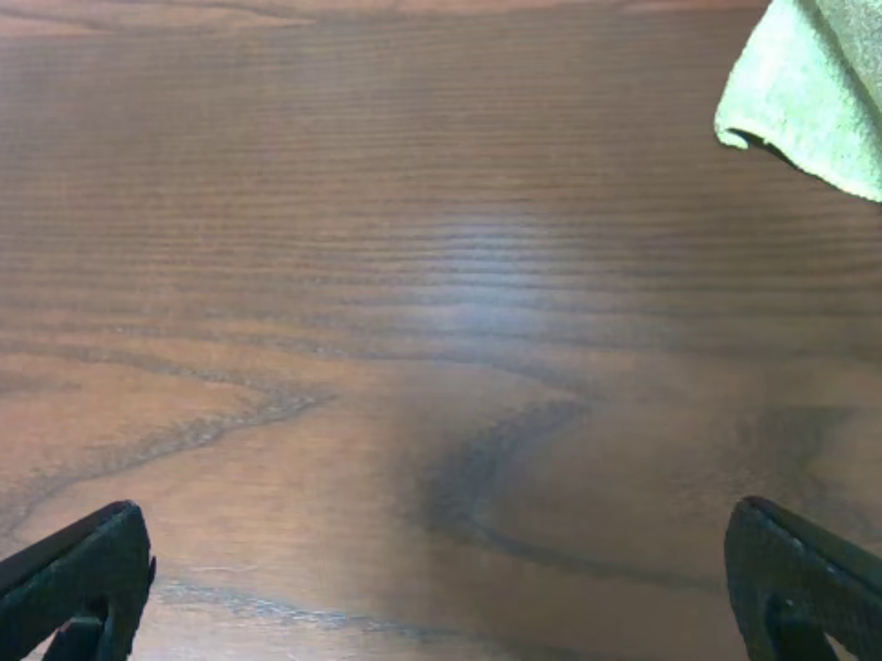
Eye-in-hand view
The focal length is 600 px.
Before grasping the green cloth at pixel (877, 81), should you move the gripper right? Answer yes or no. yes
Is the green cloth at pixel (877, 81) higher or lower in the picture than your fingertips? higher
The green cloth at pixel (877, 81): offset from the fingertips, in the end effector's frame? right by 0.139 m, up by 0.065 m, forward by 0.129 m
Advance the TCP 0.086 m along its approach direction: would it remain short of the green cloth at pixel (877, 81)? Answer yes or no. yes
